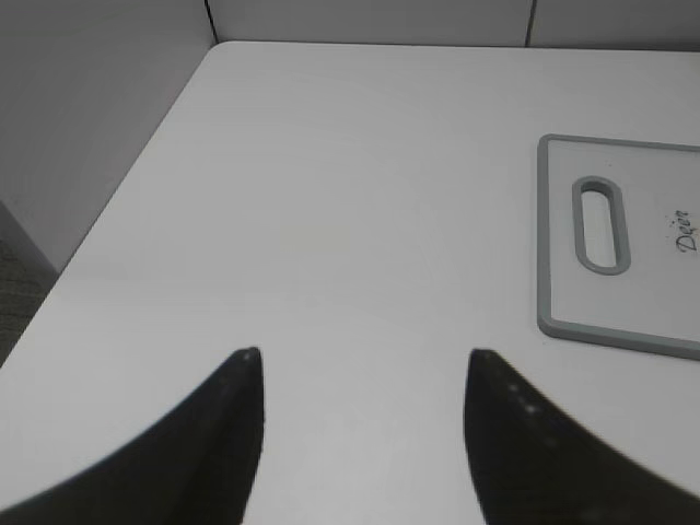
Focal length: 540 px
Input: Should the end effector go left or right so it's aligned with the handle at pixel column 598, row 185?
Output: right
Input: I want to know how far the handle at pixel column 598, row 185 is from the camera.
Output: 0.486 metres
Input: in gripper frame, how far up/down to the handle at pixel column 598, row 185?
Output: down 0.047 metres
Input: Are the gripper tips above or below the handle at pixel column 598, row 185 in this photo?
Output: below
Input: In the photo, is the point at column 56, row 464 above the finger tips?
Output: no
